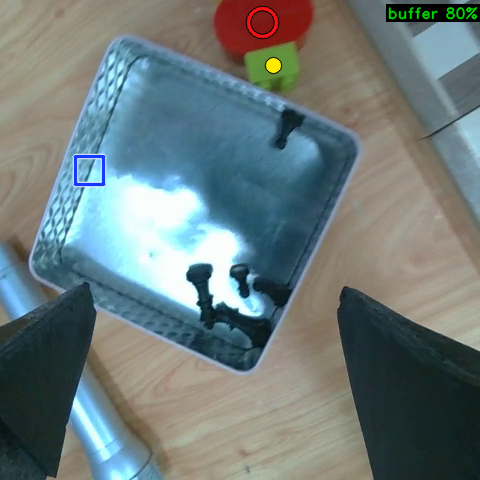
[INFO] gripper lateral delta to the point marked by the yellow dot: 3.5 cm to the right
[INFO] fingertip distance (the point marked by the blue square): 21.4 cm
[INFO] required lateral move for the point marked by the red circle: Right
